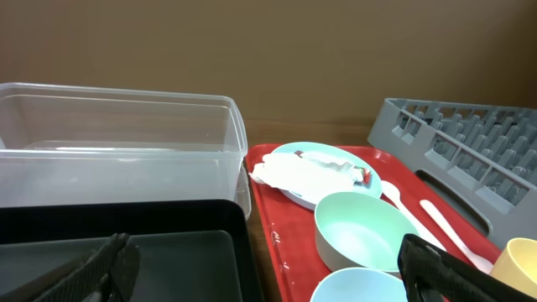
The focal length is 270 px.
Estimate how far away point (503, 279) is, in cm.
24.2
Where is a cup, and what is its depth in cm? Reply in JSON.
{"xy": [515, 265], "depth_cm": 23.2}
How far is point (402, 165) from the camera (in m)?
0.51
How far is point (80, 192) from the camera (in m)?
0.27
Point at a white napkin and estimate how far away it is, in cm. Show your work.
Position in the image: (315, 175)
Edge pixels: (261, 163), (352, 187)
Apparent size = sqrt((352 - 261)**2 + (187 - 163)**2) = 94 px
Actual size ~ 15.5 cm
Depth = focal length * actual size / apparent size = 270 * 15.5 / 94 = 44.5 cm
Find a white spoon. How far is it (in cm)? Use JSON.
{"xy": [390, 191], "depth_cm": 44.2}
